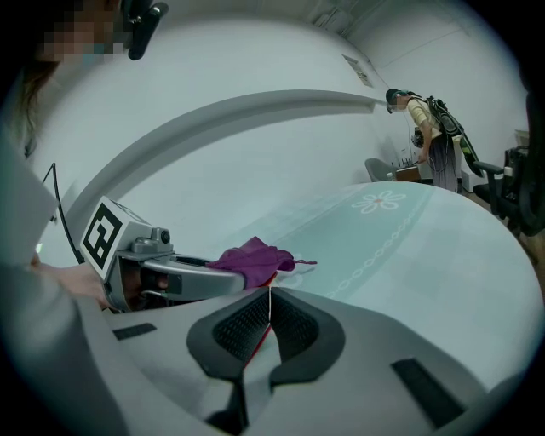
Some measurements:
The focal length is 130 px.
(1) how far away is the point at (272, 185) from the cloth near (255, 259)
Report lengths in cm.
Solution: Roughly 75.6 centimetres.
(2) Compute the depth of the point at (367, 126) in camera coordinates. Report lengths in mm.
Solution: Roughly 1144 millimetres.
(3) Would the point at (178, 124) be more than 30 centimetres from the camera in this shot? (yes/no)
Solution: Yes.
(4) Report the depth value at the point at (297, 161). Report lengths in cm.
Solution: Roughly 89.0 centimetres.
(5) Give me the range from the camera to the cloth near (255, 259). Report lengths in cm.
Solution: Roughly 14.8 centimetres.
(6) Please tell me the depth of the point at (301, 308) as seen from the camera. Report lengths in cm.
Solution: Roughly 7.2 centimetres.
